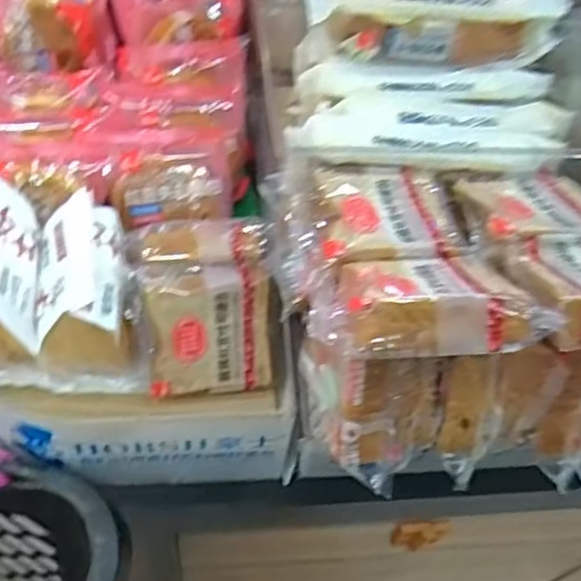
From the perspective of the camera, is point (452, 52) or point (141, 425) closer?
point (141, 425)

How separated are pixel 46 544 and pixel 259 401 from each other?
24.6 centimetres

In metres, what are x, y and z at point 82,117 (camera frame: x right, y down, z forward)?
(-0.203, -0.169, 0.661)

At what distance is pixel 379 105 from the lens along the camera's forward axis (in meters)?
0.621

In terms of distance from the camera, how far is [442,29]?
63.2 cm

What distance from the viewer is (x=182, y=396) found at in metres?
0.584

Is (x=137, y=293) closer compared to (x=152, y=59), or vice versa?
(x=137, y=293)

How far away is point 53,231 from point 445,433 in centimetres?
34.9

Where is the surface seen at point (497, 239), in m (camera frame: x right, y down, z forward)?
(0.155, -0.038, 0.507)

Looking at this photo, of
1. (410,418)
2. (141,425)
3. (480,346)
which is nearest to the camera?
(480,346)

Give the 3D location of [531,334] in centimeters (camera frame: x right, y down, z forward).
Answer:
(14.3, 2.6, 40.0)

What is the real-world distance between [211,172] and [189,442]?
0.827 ft

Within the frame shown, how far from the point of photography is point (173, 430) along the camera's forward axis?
0.522 m

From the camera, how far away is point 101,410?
0.570 m

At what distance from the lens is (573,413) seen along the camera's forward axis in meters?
0.465

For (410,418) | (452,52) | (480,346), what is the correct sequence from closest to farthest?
(480,346), (410,418), (452,52)

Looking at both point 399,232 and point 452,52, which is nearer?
point 399,232

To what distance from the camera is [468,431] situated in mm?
482

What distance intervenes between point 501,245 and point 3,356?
0.407 meters

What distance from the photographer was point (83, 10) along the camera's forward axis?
0.702 metres

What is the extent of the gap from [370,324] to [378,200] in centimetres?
16.6

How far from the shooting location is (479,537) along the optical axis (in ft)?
3.602

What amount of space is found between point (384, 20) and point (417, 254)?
0.813 ft
